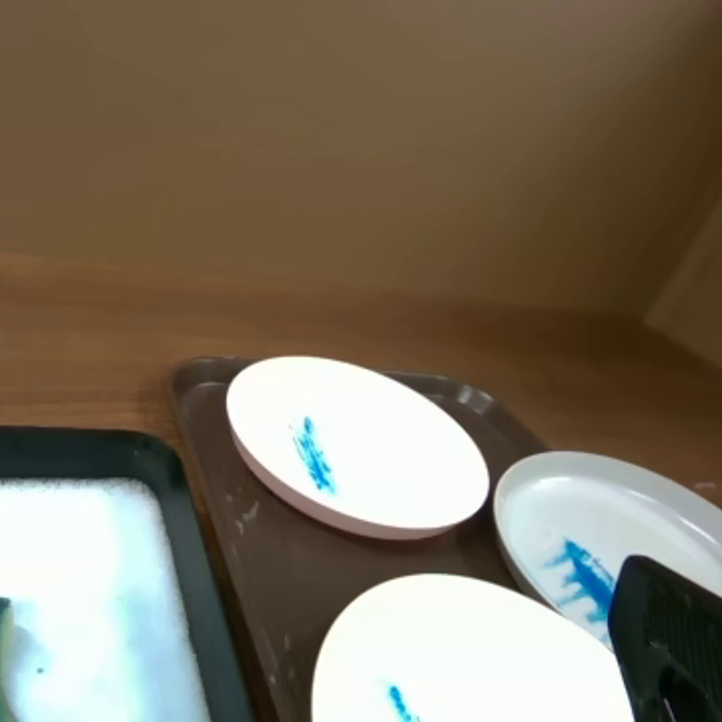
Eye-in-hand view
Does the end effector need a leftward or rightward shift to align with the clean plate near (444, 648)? Right, judging by the image.
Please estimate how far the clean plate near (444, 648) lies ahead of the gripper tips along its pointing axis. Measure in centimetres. 15.2 cm or so.
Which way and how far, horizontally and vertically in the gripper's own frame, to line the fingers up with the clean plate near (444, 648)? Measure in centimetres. It's 7.7 cm to the right and 19.3 cm down.
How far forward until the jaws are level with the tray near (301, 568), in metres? I'd say 0.193 m.
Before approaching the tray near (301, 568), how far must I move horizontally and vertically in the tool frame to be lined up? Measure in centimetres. The sideways and vertical offset from the gripper's axis to the tray near (301, 568) is 0.8 cm to the right and 18.0 cm down.
